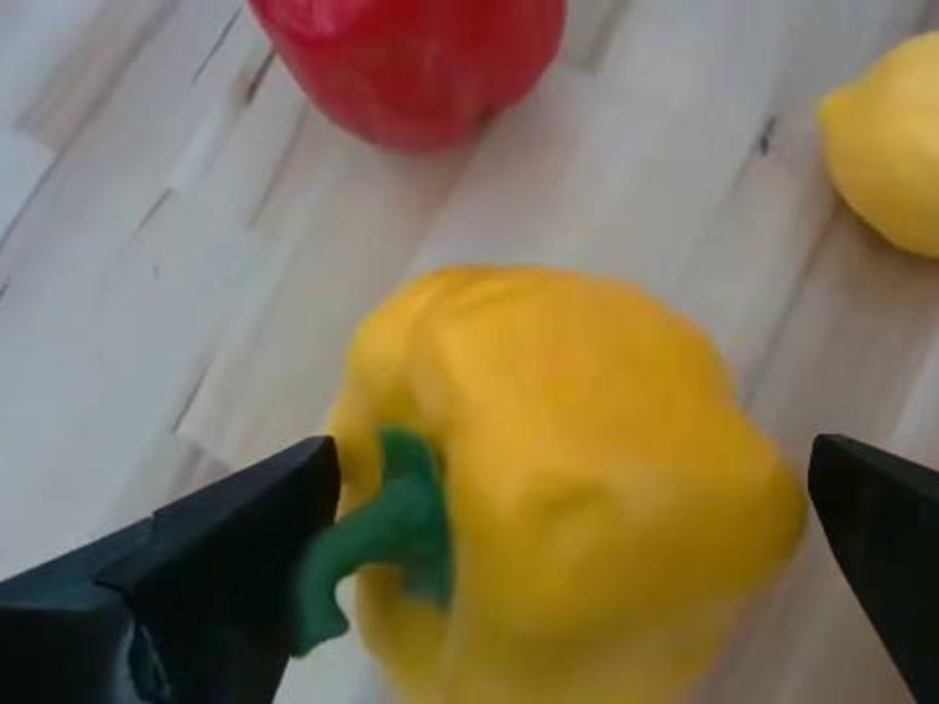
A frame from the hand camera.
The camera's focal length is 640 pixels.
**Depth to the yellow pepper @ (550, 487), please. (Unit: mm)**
Approx. 81mm.

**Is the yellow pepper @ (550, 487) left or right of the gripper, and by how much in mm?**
6mm to the left.

